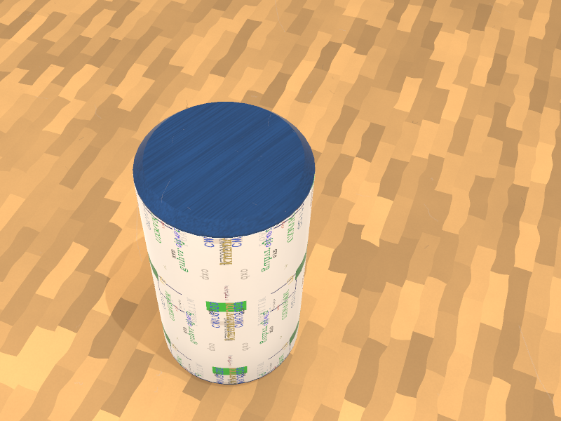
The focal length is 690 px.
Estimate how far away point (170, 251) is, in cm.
24.5
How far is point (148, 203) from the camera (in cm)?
23.5
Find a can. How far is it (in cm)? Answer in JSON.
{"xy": [226, 235], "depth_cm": 22.9}
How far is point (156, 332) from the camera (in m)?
0.337
